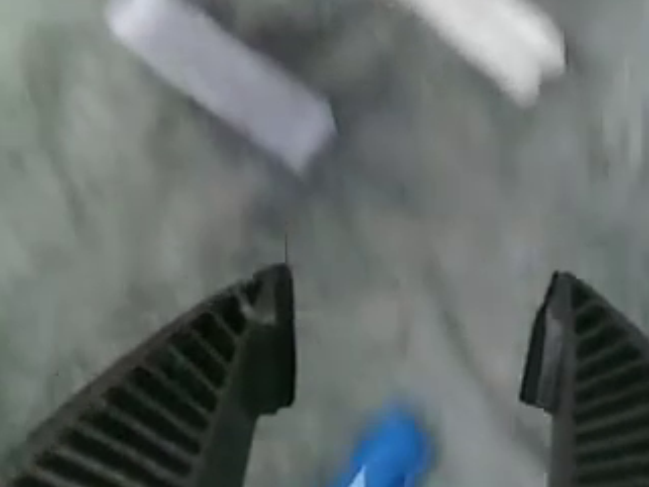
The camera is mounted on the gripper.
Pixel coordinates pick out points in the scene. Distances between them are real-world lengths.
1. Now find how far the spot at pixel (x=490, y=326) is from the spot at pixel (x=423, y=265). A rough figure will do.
About 2cm
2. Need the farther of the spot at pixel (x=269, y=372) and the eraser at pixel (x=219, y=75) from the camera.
The eraser at pixel (x=219, y=75)
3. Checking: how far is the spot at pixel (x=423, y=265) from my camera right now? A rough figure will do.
About 22cm
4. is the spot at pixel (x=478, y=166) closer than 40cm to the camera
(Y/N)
Y
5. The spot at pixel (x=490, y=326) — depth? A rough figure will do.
About 22cm
